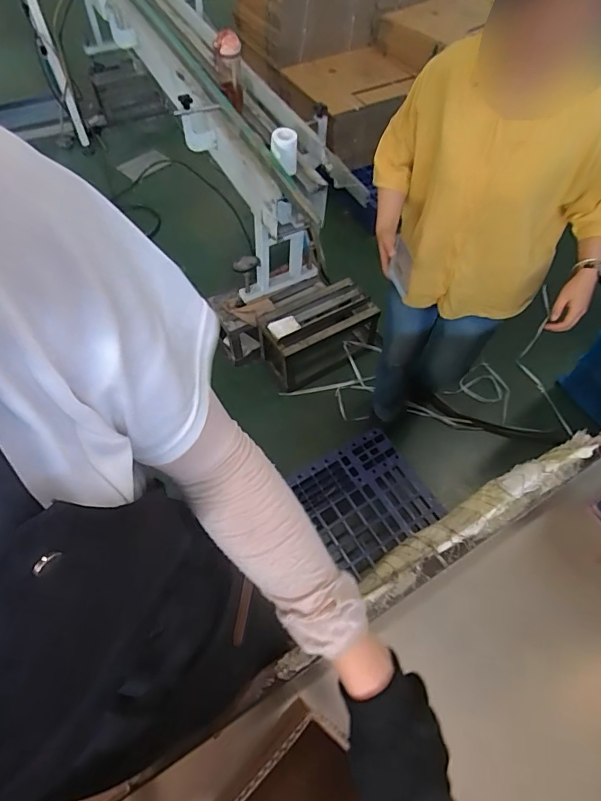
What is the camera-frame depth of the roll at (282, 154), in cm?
133.7
